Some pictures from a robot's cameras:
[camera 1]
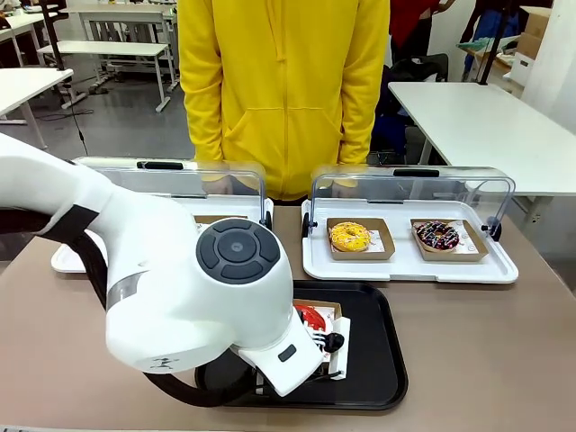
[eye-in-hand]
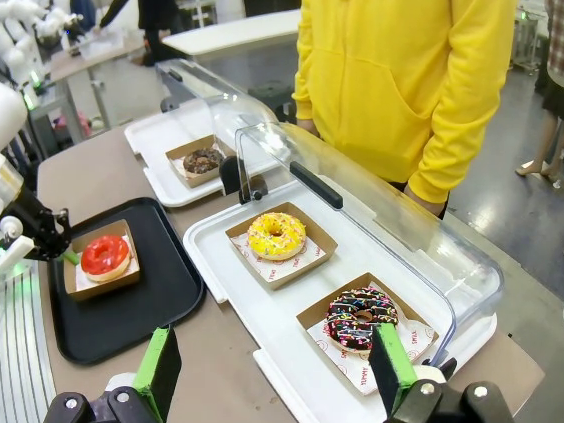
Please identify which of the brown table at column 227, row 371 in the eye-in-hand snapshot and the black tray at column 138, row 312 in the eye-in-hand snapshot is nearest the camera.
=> the brown table
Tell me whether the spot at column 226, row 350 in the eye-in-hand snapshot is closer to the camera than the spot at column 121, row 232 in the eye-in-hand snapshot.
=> yes
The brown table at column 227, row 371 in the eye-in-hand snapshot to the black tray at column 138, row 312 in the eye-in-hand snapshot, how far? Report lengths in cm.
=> Best guess: 18.3 centimeters.
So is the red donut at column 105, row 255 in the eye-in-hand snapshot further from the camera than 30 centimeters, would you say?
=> yes
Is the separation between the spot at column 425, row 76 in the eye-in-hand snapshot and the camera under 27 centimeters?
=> no
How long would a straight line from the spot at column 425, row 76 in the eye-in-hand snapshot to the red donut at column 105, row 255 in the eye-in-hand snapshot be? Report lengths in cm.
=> Roughly 60.9 centimeters in a straight line.
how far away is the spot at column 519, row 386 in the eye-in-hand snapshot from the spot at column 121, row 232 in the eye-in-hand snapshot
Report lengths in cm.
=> ~71.1 centimeters
